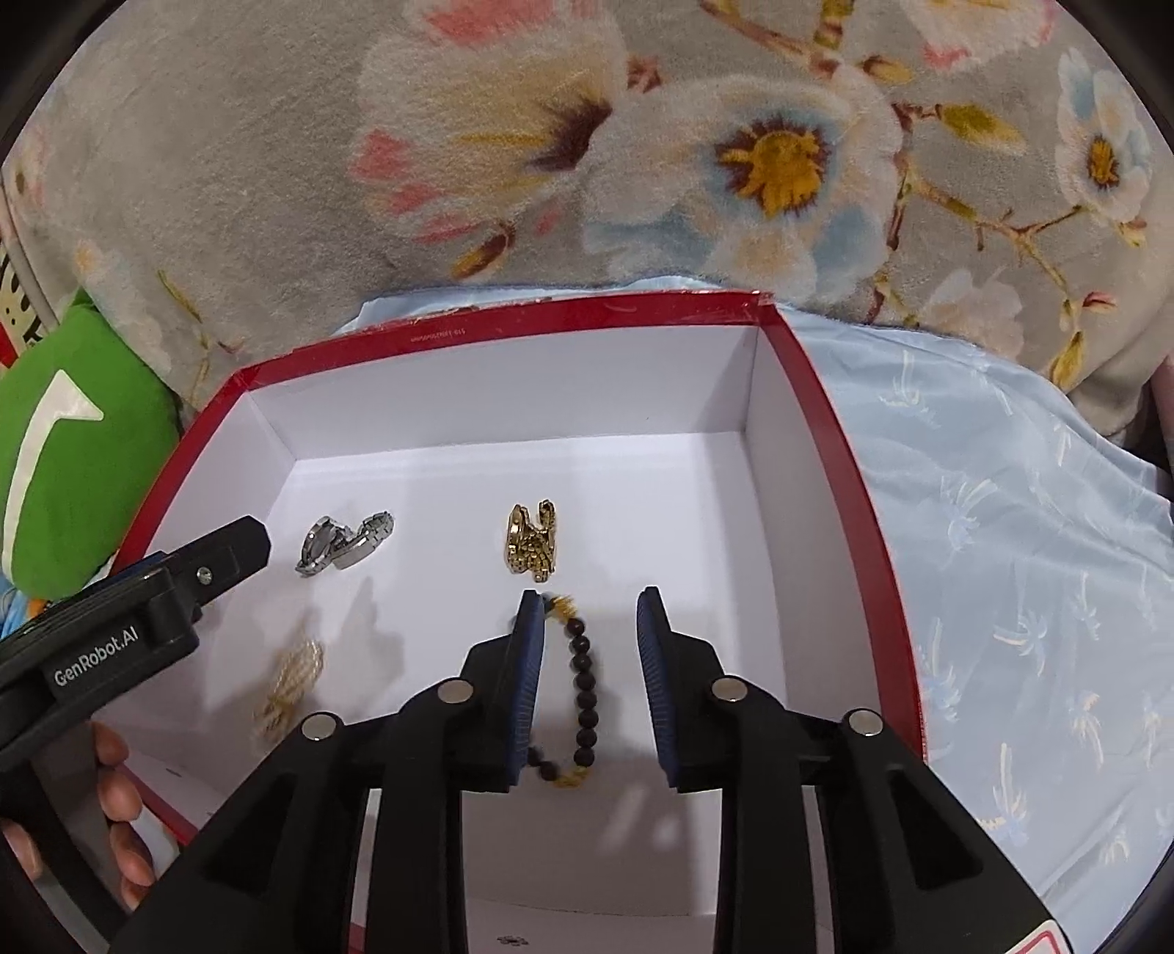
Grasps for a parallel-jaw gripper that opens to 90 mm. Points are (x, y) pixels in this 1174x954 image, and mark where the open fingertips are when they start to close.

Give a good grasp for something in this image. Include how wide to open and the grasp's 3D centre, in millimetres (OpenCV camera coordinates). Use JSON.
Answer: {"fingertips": [[485, 540], [583, 539]], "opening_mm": 49, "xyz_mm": [-28, 22, 218]}

